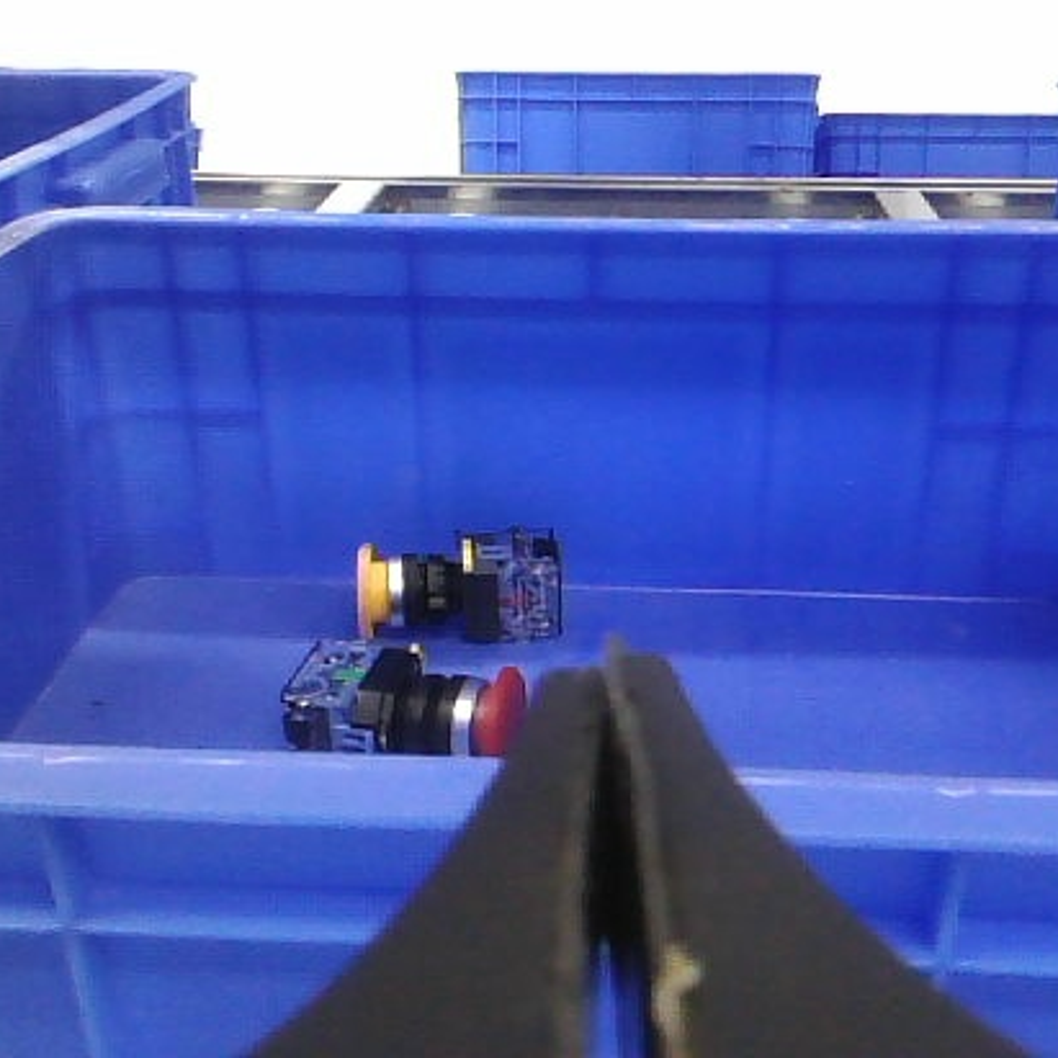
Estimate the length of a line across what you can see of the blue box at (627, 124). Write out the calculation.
True size ~ 42.2 cm
Endpoints: (461, 123), (814, 126)
Size in the image = sqrt((814 - 461)**2 + (126 - 123)**2) = 353 px
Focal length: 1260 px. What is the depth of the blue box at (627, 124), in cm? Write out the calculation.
Distance from the camera = focal length * true size / size in the image = 1260 * 42.2 / 353 = 150.6 cm
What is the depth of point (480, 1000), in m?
0.07
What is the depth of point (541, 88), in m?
1.52
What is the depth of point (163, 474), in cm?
52.1
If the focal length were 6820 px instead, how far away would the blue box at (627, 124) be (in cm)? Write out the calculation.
Distance from the camera = focal length * true size / size in the image = 6820 * 42.2 / 353 = 815.3 cm
